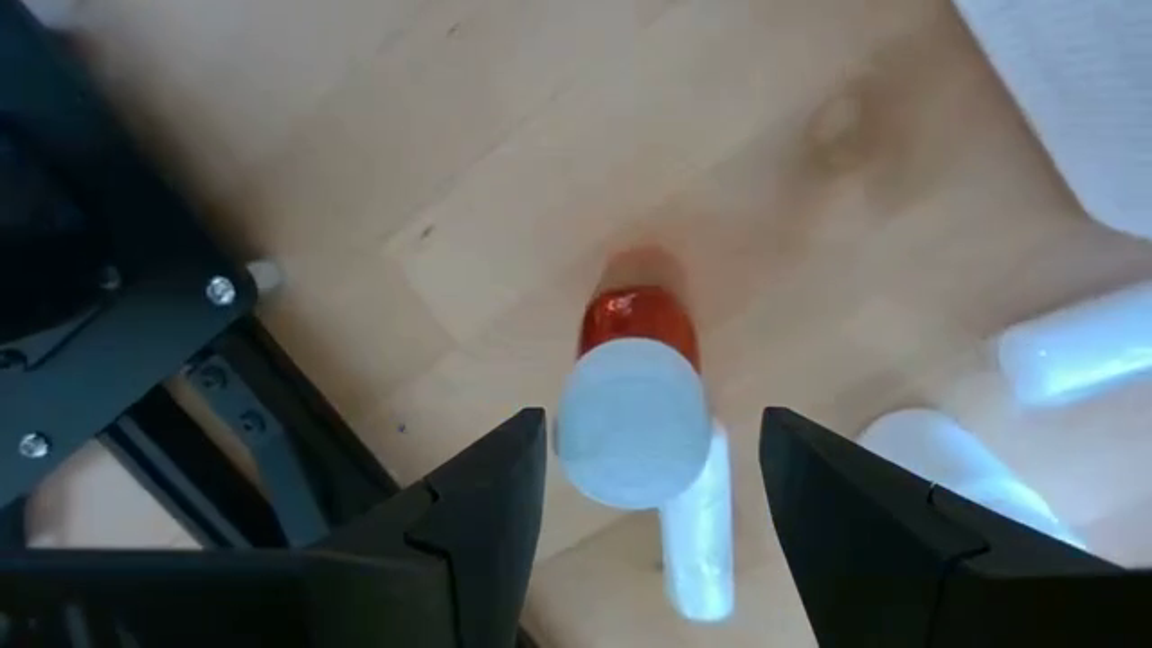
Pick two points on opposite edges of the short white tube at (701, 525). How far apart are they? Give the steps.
Real span ≈ 2.7 cm
Edges: (661, 527), (732, 525)
Span in the image = √((732 - 661)² + (527 - 525)²) = 71 px
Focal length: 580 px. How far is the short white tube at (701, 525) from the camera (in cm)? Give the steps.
Depth = focal length × real span / span in the image = 580 × 2.7 / 71 = 22.1 cm
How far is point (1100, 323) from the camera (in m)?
0.177
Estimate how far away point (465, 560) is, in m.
0.063
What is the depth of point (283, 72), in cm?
19.3
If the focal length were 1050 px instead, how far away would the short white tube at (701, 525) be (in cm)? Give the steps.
Depth = focal length × real span / span in the image = 1050 × 2.7 / 71 = 39.9 cm
